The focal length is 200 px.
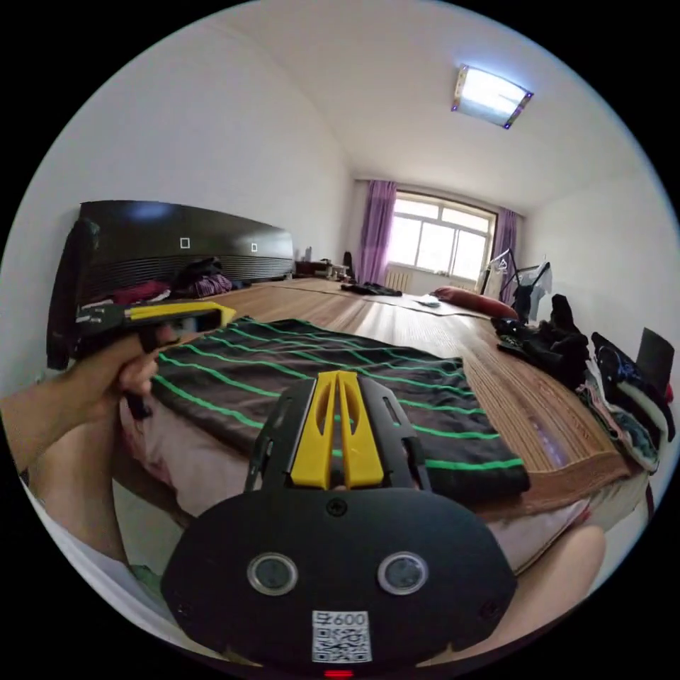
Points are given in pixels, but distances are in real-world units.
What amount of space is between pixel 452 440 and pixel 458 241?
6119 millimetres

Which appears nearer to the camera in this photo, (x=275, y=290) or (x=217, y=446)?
(x=217, y=446)

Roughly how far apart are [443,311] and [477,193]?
4.85 metres

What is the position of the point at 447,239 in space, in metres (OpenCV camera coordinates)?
(3.079, -3.020, 4.614)

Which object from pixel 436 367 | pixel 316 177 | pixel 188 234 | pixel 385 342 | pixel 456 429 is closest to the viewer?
pixel 456 429

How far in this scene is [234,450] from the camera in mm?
238

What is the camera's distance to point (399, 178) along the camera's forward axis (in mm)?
4021

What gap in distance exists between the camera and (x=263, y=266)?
7.577ft

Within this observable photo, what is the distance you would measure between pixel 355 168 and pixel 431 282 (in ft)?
12.53

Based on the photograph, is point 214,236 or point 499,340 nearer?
point 499,340

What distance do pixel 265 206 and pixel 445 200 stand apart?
4.87 m

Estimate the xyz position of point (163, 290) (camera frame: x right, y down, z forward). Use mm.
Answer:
(-950, -313, 817)

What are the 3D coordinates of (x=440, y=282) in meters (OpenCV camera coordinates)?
(2.896, -1.806, 5.019)

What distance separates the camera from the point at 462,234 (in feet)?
14.44

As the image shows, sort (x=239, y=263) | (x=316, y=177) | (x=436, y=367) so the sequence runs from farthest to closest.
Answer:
(x=316, y=177) → (x=239, y=263) → (x=436, y=367)

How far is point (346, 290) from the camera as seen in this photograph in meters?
1.88

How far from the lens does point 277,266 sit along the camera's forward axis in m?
2.61

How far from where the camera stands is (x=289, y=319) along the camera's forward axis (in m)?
0.82

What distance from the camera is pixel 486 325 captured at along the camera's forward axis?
1.08 metres

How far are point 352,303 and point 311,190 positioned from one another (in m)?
3.10

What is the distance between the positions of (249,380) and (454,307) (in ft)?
6.20

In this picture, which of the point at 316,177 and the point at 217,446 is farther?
the point at 316,177

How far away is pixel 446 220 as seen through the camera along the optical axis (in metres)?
4.42
